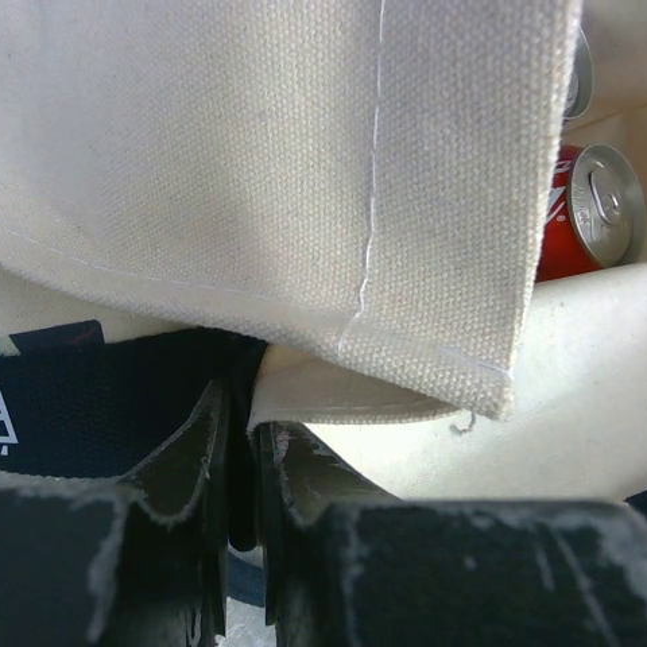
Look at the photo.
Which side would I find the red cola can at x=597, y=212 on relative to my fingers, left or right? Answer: Looks like right.
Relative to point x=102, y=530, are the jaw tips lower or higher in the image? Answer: In the image, the jaw tips appear higher than point x=102, y=530.
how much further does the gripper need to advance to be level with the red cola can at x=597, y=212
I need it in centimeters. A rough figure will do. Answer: About 9 cm, forward only.
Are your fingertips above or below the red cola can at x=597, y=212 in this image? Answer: The fingertips appear below the red cola can at x=597, y=212 in the image.
